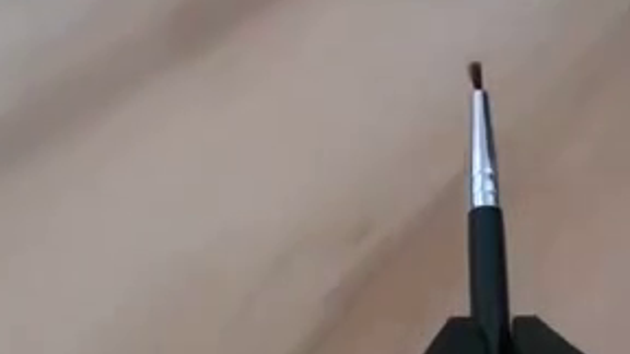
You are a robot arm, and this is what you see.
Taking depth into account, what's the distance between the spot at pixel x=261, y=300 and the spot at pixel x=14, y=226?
7.9 centimeters
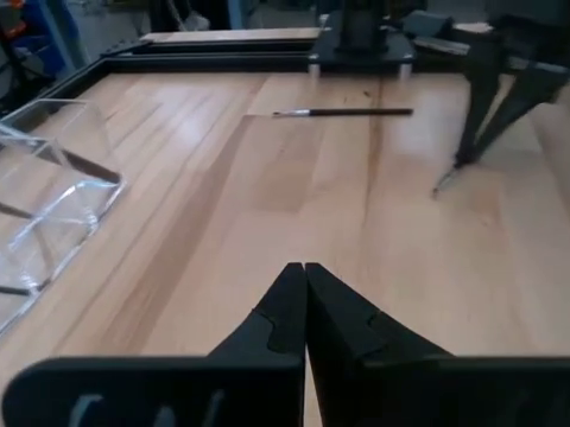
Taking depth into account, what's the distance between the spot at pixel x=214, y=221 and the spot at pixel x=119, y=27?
358.2 centimeters
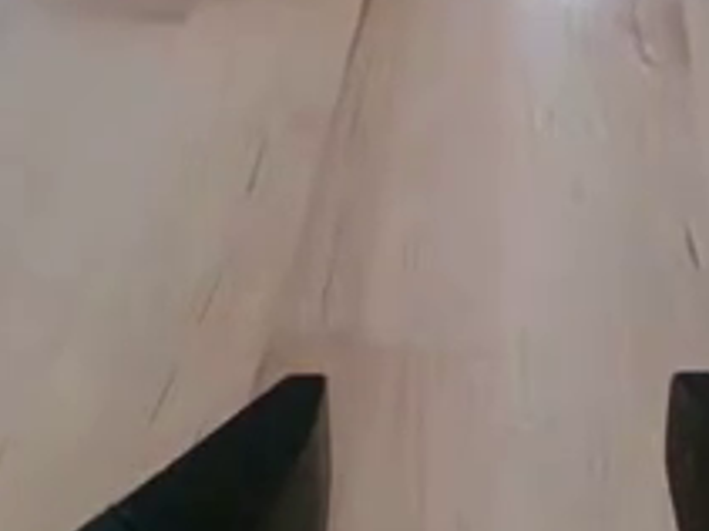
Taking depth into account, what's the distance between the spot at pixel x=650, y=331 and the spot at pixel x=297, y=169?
8.8 centimeters
